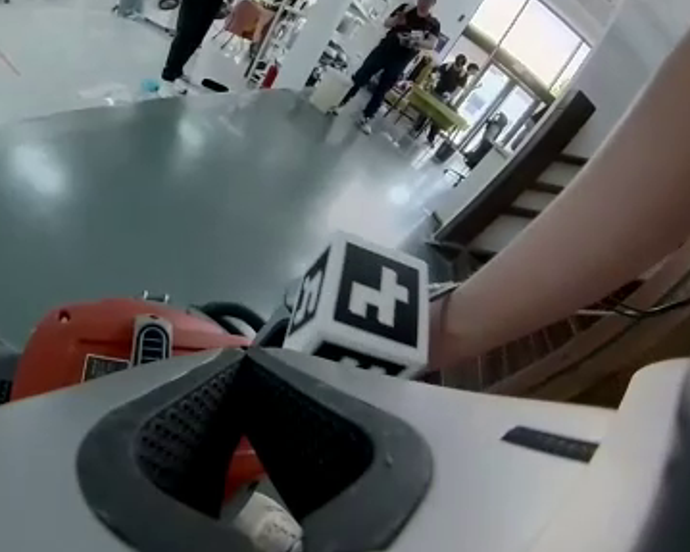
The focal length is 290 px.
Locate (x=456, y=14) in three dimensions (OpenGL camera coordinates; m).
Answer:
(3.121, 5.632, -5.232)

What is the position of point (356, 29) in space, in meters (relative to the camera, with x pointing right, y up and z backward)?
(0.392, 3.090, -3.006)

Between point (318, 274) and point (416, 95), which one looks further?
point (416, 95)

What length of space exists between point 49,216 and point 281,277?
0.775 m

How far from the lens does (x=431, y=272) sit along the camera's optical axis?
1.816m

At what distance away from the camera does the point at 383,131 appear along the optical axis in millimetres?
3535

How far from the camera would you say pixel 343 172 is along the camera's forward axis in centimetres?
191.1

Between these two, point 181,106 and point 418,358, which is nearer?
point 418,358

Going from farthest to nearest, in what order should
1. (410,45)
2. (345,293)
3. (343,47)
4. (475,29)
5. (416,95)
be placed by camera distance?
(475,29)
(416,95)
(343,47)
(410,45)
(345,293)

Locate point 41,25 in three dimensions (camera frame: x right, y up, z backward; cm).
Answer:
(-278.4, 236.7, -103.9)

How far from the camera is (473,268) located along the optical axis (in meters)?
1.946

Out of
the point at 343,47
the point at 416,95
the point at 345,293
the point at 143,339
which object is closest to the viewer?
the point at 345,293

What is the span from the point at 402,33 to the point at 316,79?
4.143 feet

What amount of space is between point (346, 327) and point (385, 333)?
0.023m

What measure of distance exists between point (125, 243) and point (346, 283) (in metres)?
0.781

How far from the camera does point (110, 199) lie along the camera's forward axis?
67.2 cm

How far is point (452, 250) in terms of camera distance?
2.039m

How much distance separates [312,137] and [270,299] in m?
1.519

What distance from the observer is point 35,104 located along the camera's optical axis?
0.804m

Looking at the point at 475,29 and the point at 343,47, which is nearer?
the point at 343,47

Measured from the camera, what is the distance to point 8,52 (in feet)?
2.365

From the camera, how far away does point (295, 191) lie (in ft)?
4.552

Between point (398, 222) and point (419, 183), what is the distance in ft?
3.803
